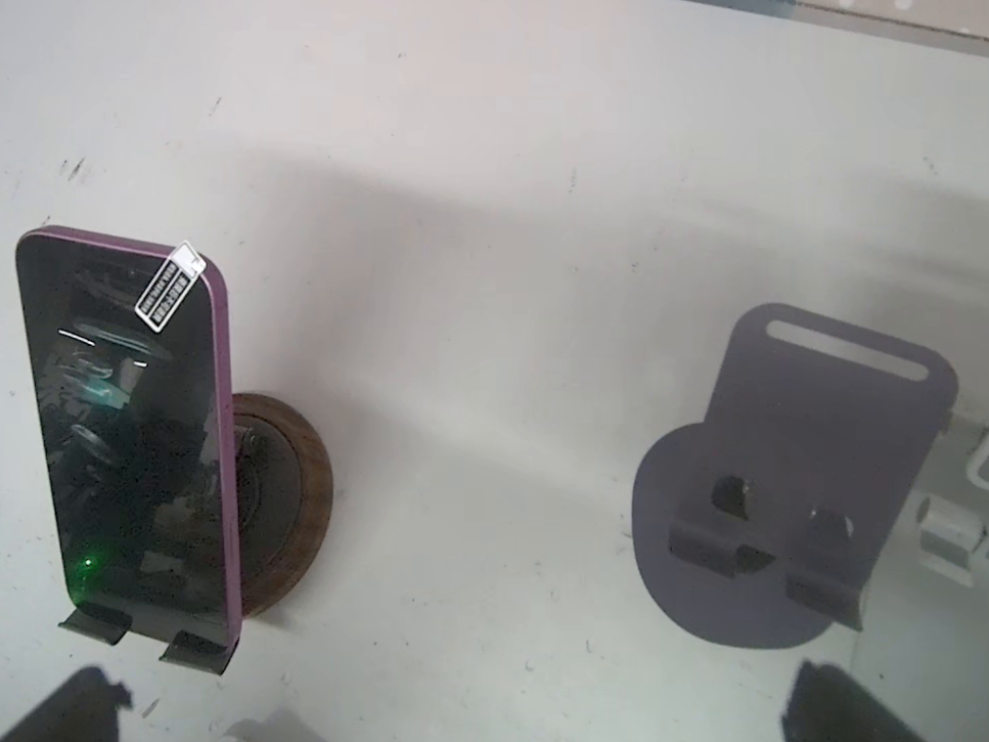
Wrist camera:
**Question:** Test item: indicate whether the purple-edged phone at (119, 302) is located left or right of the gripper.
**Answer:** left

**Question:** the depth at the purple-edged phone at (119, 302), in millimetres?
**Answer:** 212

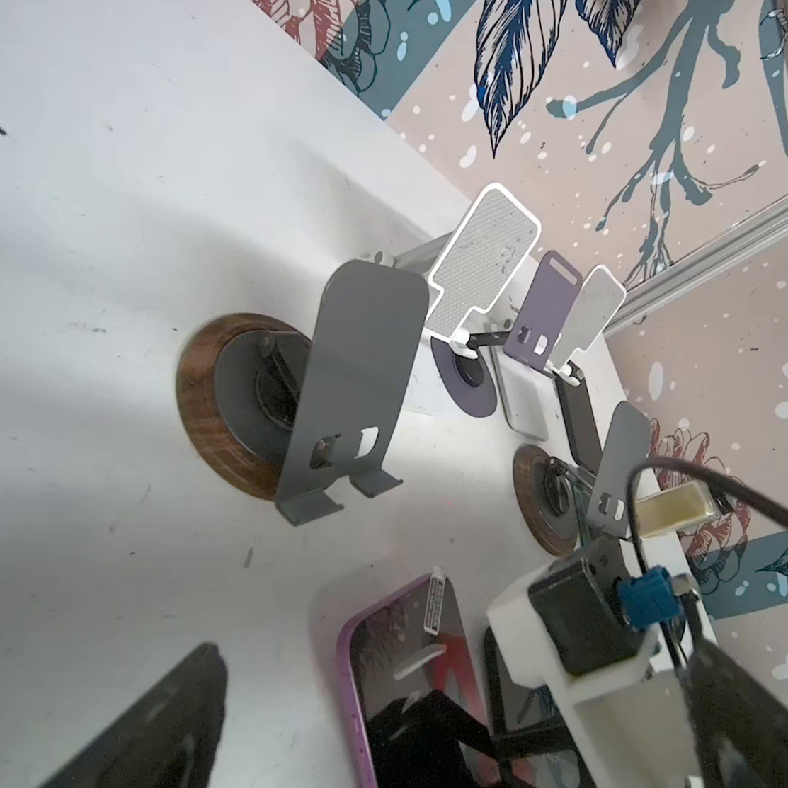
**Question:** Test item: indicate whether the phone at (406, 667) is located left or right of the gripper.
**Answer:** left

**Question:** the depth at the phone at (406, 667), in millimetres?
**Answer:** 217

